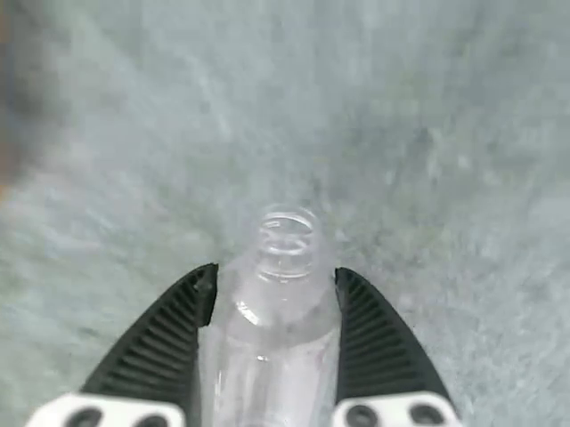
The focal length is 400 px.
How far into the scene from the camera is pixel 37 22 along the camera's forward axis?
16.1cm

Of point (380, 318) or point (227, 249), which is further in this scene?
point (227, 249)

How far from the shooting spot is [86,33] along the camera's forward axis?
0.163 m

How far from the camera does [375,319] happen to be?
107 mm

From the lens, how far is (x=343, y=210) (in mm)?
190

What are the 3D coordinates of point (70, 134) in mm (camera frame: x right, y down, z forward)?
(-96, -34, 175)

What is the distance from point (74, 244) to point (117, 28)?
0.098 m

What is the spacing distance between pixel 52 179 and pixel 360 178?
139mm

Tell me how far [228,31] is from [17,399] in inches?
8.49

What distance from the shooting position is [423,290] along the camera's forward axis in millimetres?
207

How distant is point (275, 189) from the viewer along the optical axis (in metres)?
0.185

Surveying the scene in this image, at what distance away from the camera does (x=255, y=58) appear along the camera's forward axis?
6.61 inches

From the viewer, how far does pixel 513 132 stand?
0.184 m

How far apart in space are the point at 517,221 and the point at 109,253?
19.8 cm

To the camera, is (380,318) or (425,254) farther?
(425,254)

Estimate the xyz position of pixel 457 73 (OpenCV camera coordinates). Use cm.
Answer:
(7.1, -6.1, 17.4)

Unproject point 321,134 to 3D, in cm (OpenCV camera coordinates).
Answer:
(1.2, -3.5, 17.8)

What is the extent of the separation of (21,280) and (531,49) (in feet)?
0.840

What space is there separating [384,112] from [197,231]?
0.332 feet

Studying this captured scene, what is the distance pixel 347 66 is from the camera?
171 mm

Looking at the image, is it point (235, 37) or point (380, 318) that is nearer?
point (380, 318)
